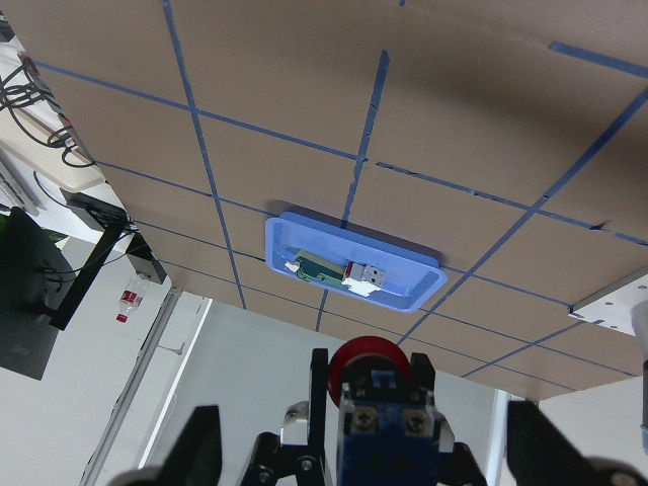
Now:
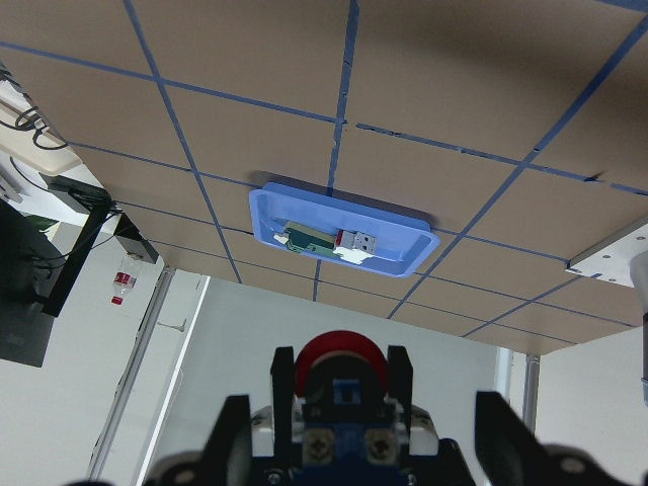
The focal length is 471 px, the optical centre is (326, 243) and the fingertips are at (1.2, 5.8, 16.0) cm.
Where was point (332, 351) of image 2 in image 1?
[364, 353]
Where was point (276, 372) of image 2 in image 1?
[315, 368]
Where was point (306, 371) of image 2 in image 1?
[340, 369]
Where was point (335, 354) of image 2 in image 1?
[367, 355]
